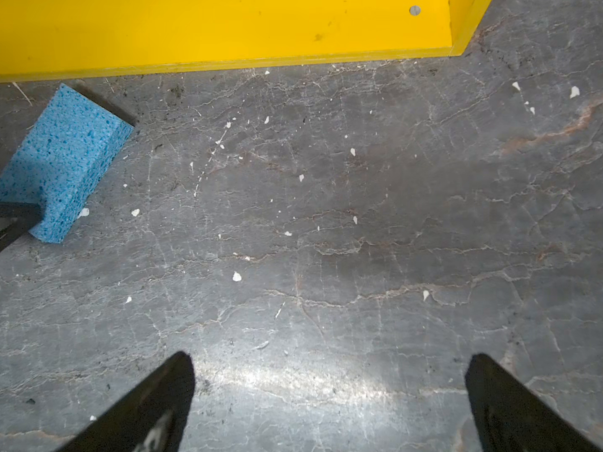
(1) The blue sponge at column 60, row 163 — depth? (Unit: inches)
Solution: About 10 inches
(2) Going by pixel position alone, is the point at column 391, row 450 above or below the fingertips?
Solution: Below
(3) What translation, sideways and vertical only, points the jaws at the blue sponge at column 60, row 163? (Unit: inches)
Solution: Left 10 inches / up 0 inches
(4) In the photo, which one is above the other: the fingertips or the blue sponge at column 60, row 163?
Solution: The blue sponge at column 60, row 163
